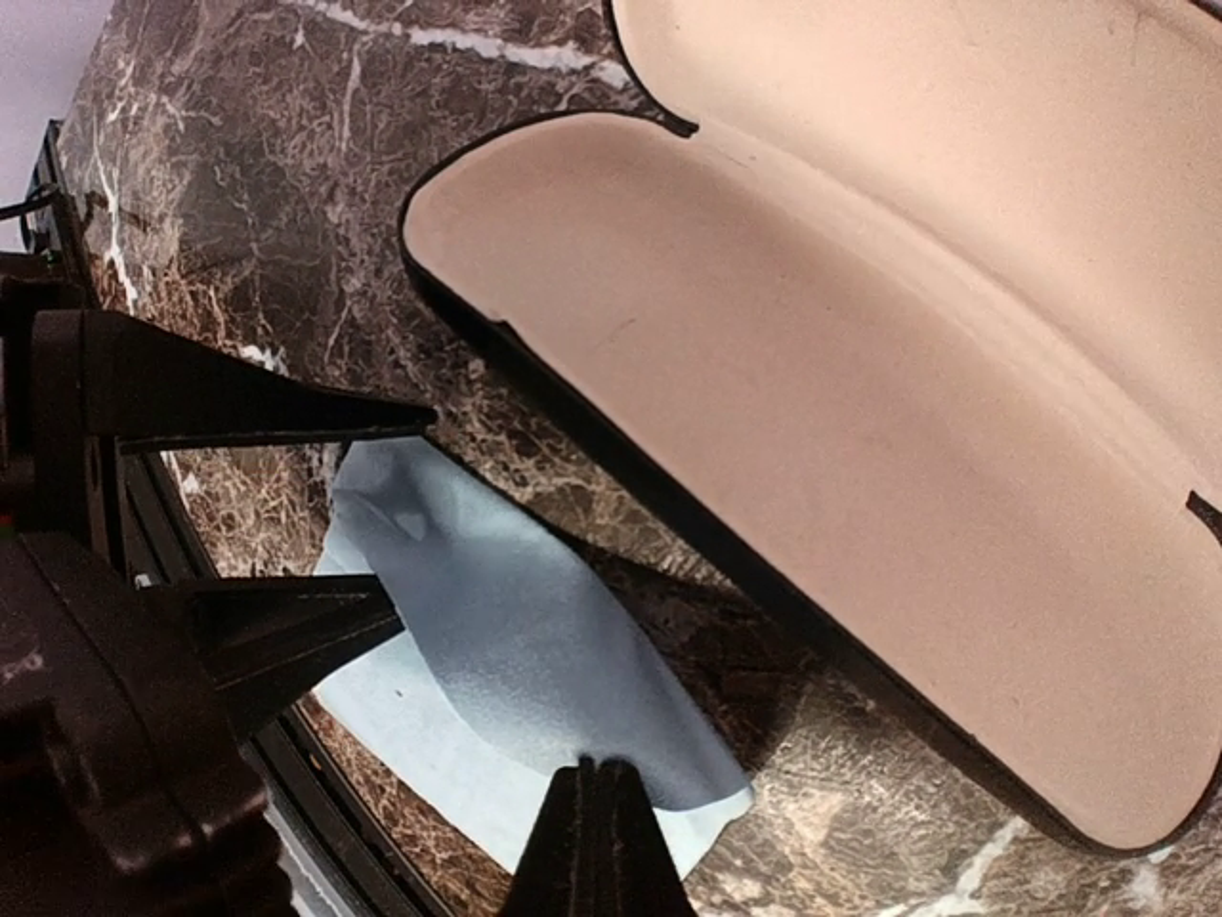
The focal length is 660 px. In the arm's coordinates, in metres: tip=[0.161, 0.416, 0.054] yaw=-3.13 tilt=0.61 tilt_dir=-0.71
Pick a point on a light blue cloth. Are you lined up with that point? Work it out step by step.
Light blue cloth: at (520, 673)
Where the gripper would land, going straight down: (689, 696)
Error right in the picture ≈ -0.022 m
Error up in the picture ≈ 0.012 m
Picture right, in the arm's axes = (cos(yaw), sin(yaw)) = (cos(-3.13), sin(-3.13)) = (-1.000, -0.012)
Picture up, in the arm's axes = (-sin(yaw), cos(yaw)) = (0.012, -1.000)
Move = error right * picture right + error up * picture up = -0.022 * (-1.000, -0.012) + 0.012 * (0.012, -1.000) = (0.022, -0.012) m
Goal = tip + move = (0.161, 0.416) + (0.022, -0.012) = (0.183, 0.404) m
Distance to move = sqrt(0.022^2 + (-0.012)^2) = 0.025 m
Lined up (within 0.02 m)? 0.025 >= 0.02, so no
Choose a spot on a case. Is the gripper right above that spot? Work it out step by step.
Case: at (875, 316)
Where the gripper would land, going straight down: (689, 696)
Error right in the picture ≈ 0.036 m
Error up in the picture ≈ 0.076 m
Picture right, in the arm's axes = (cos(yaw), sin(yaw)) = (cos(-3.13), sin(-3.13)) = (-1.000, -0.012)
Picture up, in the arm's axes = (-sin(yaw), cos(yaw)) = (0.012, -1.000)
Move = error right * picture right + error up * picture up = 0.036 * (-1.000, -0.012) + 0.076 * (0.012, -1.000) = (-0.035, -0.076) m
Goal = tip + move = (0.161, 0.416) + (-0.035, -0.076) = (0.126, 0.340) m
Distance to move = sqrt((-0.035)^2 + (-0.076)^2) = 0.084 m
Lined up (within 0.02 m)? 0.084 >= 0.02, so no
